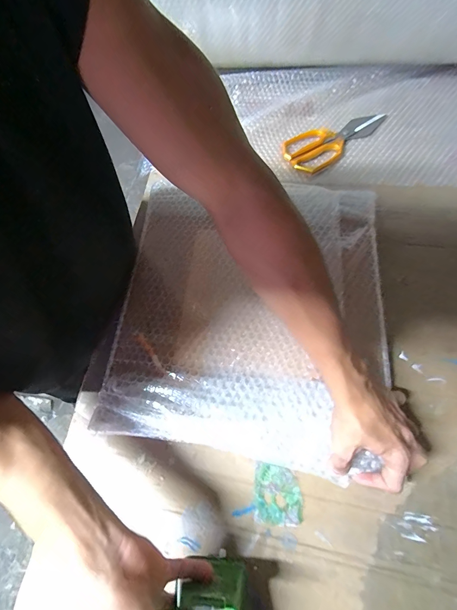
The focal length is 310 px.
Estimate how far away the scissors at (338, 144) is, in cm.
61.3
